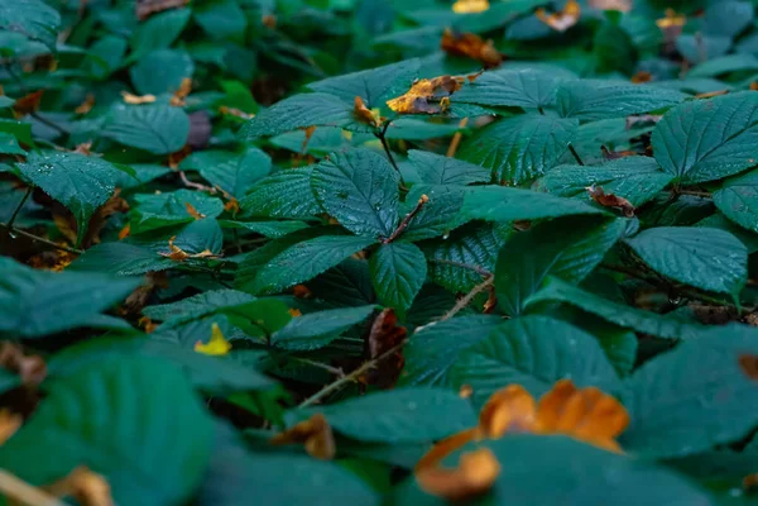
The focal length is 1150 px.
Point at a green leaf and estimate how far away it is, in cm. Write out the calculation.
Position in the image: (168, 352)
Endpoints: (57, 354), (274, 382)
Size in pixels = √((274 - 57)² + (382 - 354)²) = 219 px
True size ≈ 7.8 cm
Depth = focal length · true size / size in pixels = 1150 · 7.8 / 219 = 41.0 cm
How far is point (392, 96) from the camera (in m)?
0.686
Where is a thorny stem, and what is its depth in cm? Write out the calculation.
Position in the image: (350, 376)
Endpoints: (298, 407), (407, 342)
Size in pixels = √((407 - 298)² + (407 - 342)²) = 127 px
True size ≈ 5.4 cm
Depth = focal length · true size / size in pixels = 1150 · 5.4 / 127 = 48.9 cm
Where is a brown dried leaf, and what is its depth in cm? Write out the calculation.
Position in the image: (382, 345)
Endpoints: (382, 387), (388, 308)
Size in pixels = √((388 - 382)² + (387 - 308)²) = 79 px
True size ≈ 3.6 cm
Depth = focal length · true size / size in pixels = 1150 · 3.6 / 79 = 52.4 cm
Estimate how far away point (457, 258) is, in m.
0.584
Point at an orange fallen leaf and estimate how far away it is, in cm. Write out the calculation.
Position in the image: (461, 476)
Endpoints: (421, 487), (499, 466)
Size in pixels = √((499 - 421)² + (487 - 466)²) = 81 px
True size ≈ 2.4 cm
Depth = focal length · true size / size in pixels = 1150 · 2.4 / 81 = 34.1 cm
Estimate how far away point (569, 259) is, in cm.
50.8
